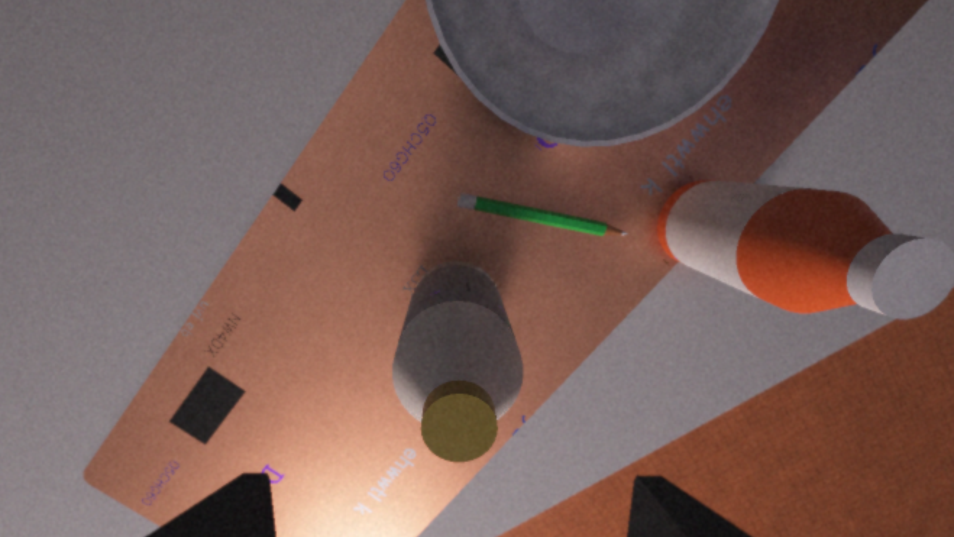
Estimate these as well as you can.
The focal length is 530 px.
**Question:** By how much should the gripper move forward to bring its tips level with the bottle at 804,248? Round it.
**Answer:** Close to 14 cm.

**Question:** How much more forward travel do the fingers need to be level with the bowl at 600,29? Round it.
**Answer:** 28 cm ahead.

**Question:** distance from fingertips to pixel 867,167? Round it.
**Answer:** 40 cm away.

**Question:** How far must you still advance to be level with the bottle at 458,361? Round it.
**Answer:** 13 cm.

